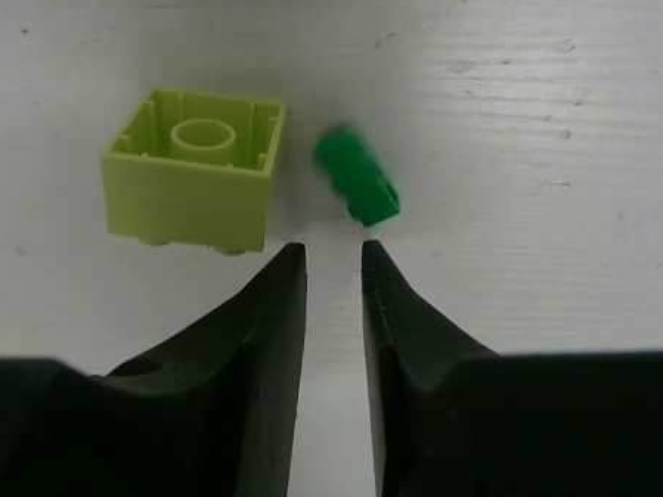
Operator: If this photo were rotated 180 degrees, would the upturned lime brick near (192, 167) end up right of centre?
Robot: yes
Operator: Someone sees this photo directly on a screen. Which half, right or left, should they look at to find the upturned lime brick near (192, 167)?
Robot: left
